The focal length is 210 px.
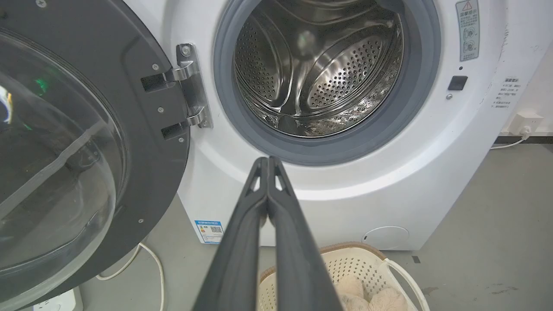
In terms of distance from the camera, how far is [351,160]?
1.415 feet

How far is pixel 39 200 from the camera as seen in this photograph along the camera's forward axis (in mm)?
282

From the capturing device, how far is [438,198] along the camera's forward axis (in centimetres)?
45.5

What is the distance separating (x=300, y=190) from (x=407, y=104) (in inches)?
10.45

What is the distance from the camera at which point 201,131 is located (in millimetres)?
410

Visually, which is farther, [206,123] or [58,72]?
[206,123]

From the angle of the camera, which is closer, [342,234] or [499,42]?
[499,42]

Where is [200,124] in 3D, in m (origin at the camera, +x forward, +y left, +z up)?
(0.399, 0.142, 0.074)

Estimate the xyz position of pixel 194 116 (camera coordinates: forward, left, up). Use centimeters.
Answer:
(36.1, 13.9, 8.1)

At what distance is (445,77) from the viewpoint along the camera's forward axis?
12.67 inches

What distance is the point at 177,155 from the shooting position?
0.35 meters

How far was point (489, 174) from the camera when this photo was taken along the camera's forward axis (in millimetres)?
826

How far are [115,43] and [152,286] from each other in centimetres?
61.0

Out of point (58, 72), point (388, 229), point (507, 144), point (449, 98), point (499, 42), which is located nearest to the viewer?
point (58, 72)

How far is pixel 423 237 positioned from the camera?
0.55 m

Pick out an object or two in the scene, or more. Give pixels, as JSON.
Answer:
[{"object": "drum", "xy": [319, 74]}]

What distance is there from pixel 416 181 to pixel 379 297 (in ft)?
0.84

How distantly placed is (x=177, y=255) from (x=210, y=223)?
0.19 m
